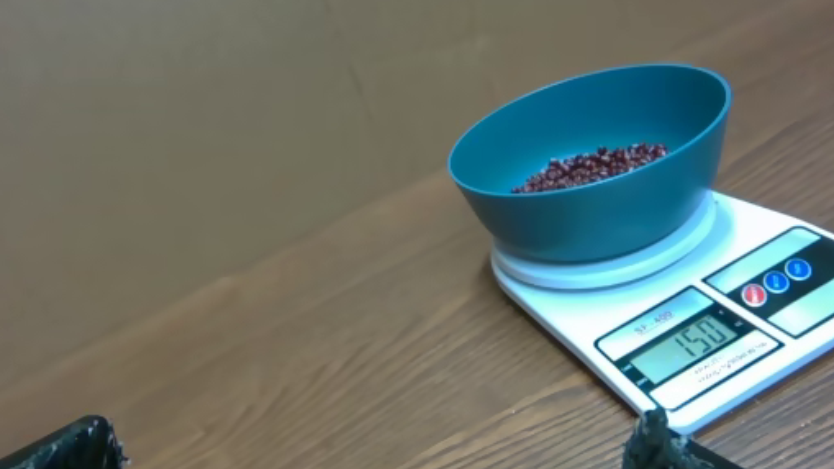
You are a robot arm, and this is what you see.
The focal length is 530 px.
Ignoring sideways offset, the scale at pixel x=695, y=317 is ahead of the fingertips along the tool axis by 16 cm.
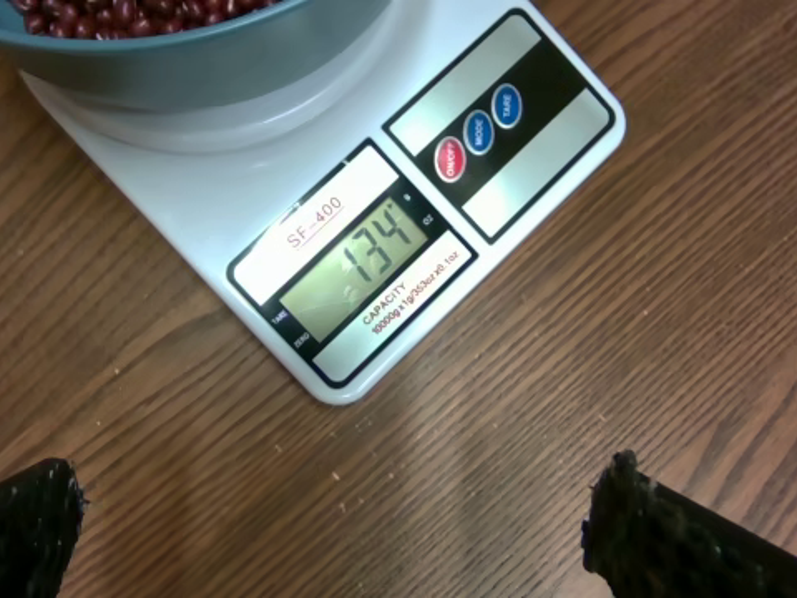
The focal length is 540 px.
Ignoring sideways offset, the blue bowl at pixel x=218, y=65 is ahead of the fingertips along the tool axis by 6 cm.
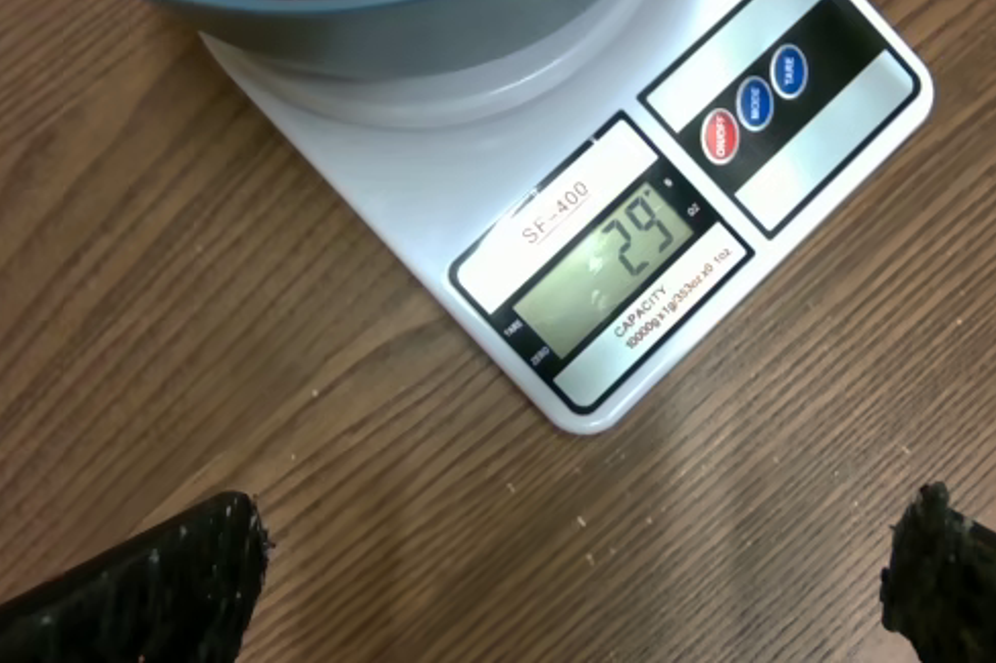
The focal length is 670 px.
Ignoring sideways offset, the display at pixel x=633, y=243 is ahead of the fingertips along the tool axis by 10 cm.
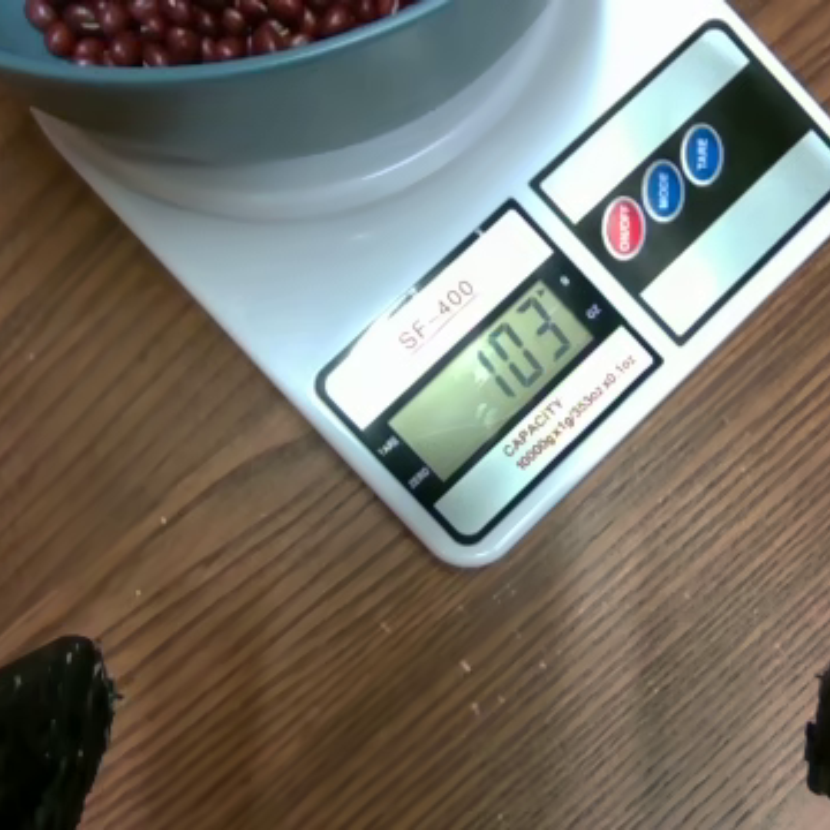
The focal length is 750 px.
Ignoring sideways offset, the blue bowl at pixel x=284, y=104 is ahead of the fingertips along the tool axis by 6 cm.
